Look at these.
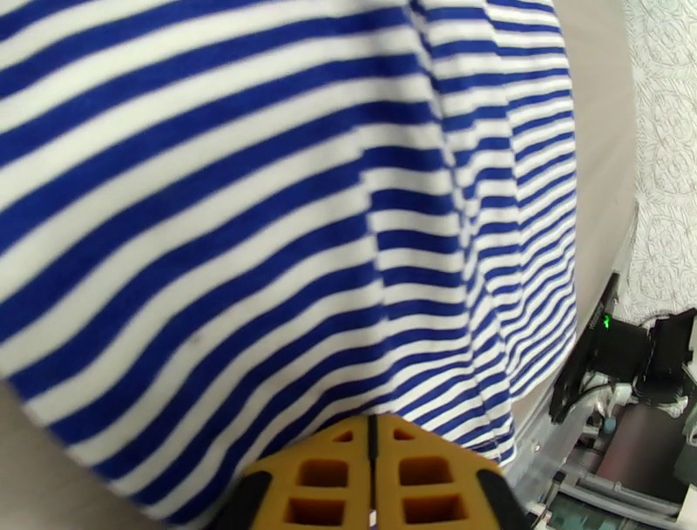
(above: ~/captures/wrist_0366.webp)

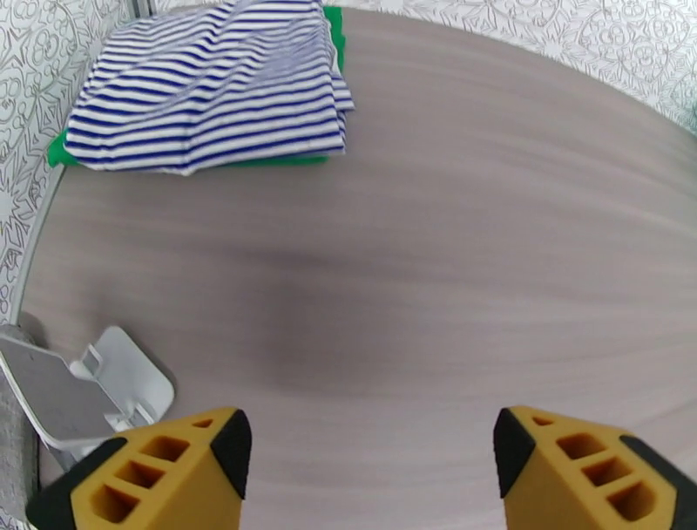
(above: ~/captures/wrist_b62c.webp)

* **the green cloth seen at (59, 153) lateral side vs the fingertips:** left
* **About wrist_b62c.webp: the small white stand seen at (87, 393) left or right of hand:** left
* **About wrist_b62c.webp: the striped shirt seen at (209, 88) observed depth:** 250 millimetres
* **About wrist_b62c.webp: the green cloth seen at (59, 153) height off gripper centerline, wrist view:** up: 64 millimetres
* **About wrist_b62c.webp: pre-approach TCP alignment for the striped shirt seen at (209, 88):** left: 121 millimetres, then up: 90 millimetres
